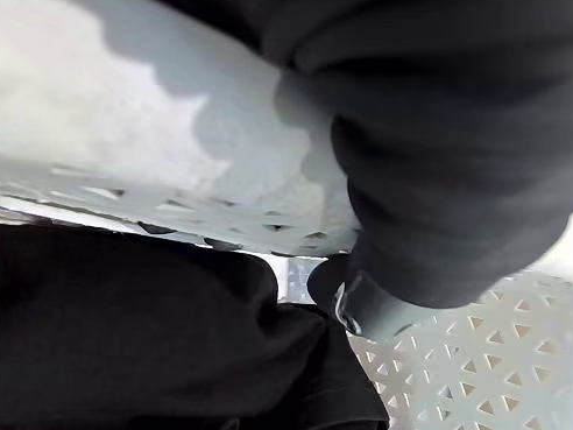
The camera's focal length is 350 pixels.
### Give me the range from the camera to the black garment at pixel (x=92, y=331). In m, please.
Its depth is about 0.092 metres.

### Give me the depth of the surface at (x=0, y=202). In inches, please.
The depth is 3.1 inches.

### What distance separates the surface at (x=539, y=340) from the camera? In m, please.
Somewhere near 0.124 metres.

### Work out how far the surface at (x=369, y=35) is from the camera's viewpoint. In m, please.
Somewhere near 0.048 metres.

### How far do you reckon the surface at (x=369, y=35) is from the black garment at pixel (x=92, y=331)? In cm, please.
Roughly 9.3 centimetres in a straight line.

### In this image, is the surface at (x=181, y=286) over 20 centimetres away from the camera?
No.

